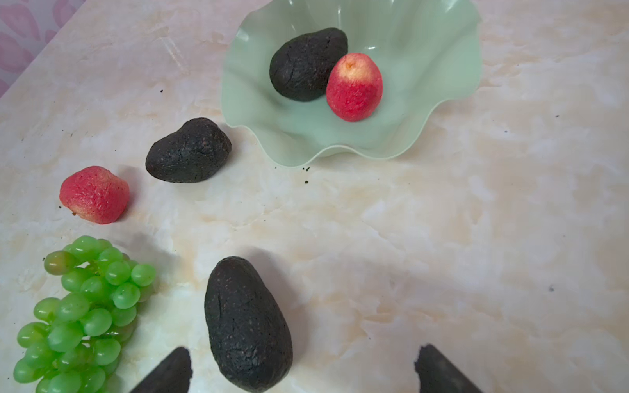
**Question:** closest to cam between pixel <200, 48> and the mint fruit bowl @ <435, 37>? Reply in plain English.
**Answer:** Should be the mint fruit bowl @ <435, 37>.

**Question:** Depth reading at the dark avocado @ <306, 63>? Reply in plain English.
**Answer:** Maybe 257 mm.

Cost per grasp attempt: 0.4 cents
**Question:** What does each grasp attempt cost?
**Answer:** 0.4 cents

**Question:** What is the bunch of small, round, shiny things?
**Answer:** green grapes

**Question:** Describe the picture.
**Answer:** A pale marbled tabletop holds a wavy-edged light green bowl with a dark avocado-like fruit and a red fruit in it, and more dark fruits, another red fruit and a bunch of green grapes lie outside it.

